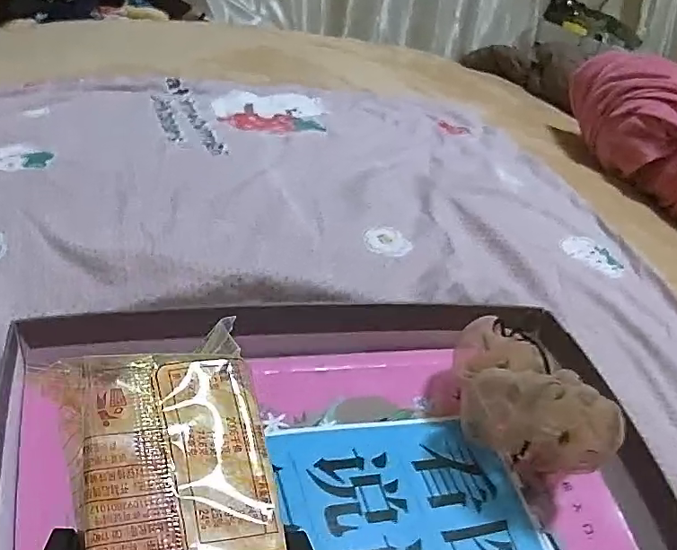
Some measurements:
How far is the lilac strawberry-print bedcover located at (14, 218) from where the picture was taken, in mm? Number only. 328
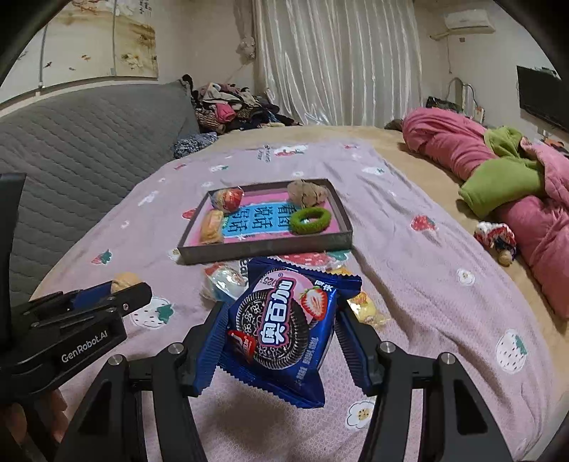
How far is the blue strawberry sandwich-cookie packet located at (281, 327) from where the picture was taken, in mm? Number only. 96
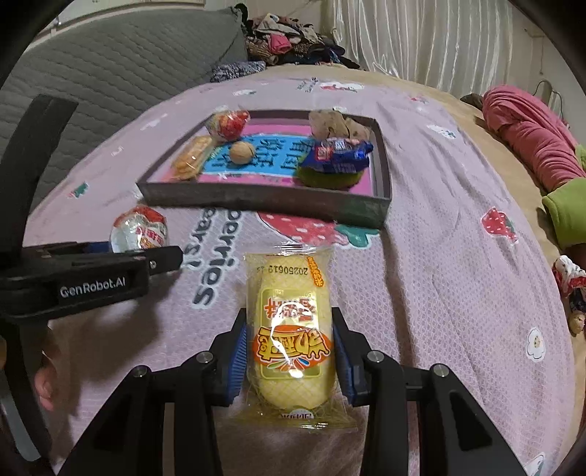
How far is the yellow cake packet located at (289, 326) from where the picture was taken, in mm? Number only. 96
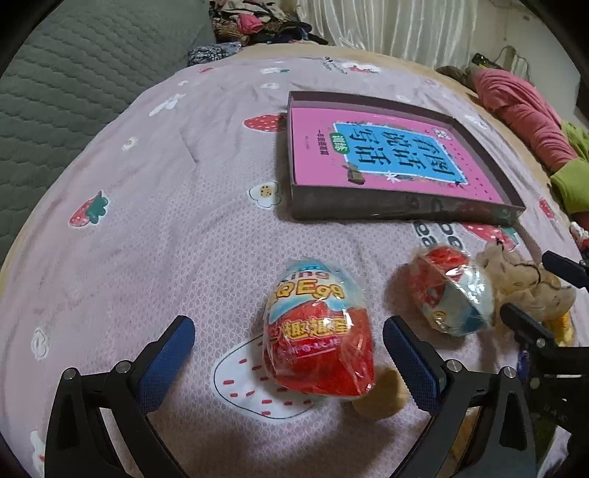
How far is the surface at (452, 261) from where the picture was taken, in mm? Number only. 110
